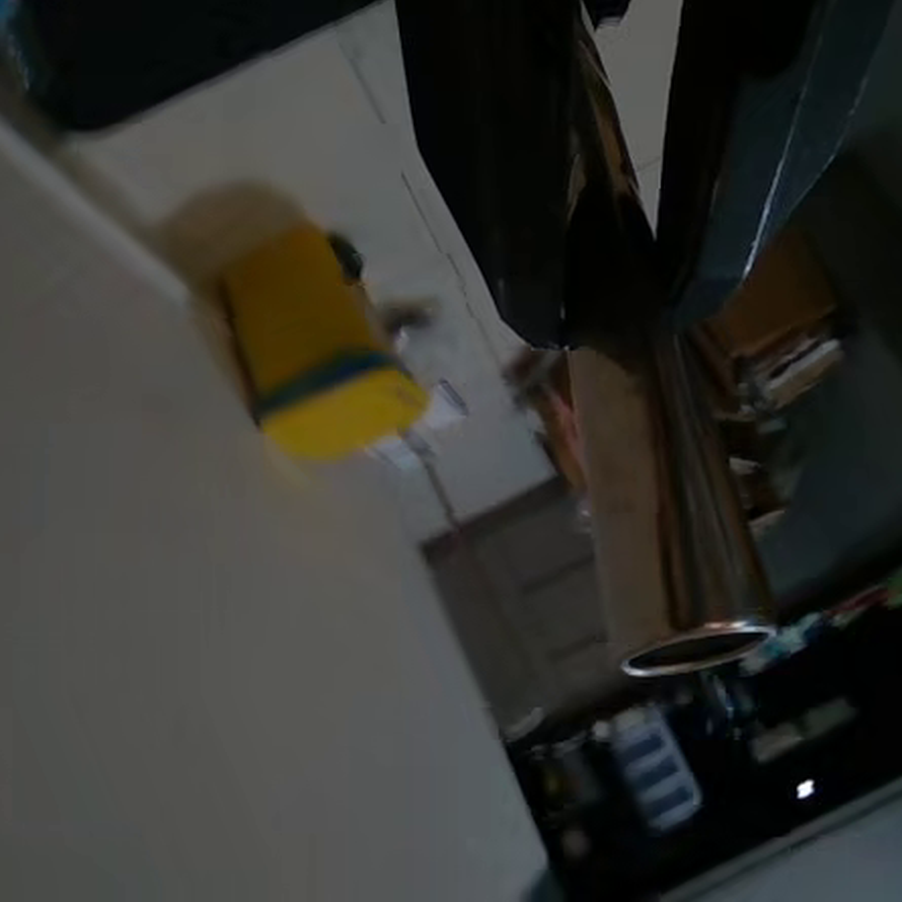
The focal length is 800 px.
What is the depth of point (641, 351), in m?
0.091
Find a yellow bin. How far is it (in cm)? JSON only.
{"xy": [331, 386], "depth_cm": 99.4}
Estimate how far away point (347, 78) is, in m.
0.917
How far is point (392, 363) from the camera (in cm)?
102.0
